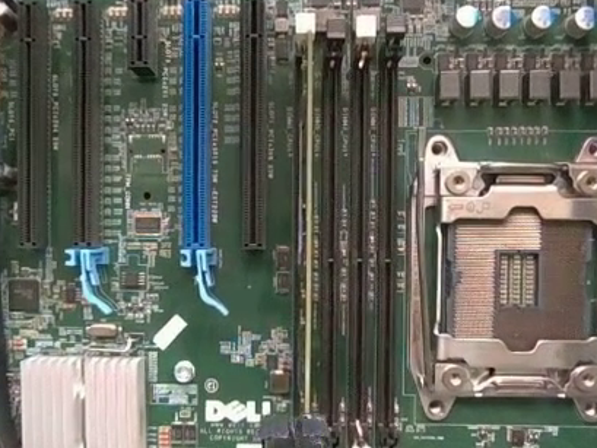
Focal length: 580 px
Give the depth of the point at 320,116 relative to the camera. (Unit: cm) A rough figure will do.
21
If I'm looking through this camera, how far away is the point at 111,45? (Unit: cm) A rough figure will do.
21
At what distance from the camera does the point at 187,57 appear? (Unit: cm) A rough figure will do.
20
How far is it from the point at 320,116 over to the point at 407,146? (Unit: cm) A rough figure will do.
3
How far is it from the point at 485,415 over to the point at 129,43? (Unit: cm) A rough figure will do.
19
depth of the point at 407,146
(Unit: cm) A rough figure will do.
21
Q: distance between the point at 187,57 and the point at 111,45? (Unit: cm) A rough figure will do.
3
